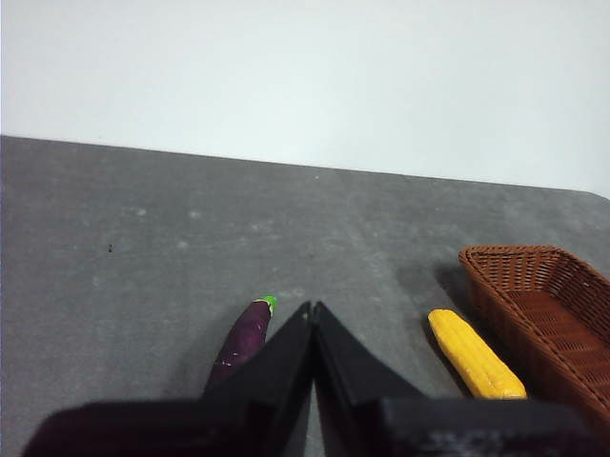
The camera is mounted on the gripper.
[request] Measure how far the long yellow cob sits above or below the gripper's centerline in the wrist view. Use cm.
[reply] Down 18.7 centimeters.
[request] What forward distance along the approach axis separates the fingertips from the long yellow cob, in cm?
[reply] 20.3 centimeters.
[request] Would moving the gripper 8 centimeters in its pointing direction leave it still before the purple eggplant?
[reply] Yep.
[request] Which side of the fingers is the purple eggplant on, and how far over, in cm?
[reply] Left 5.7 centimeters.
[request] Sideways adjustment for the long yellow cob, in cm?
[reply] Right 15.6 centimeters.
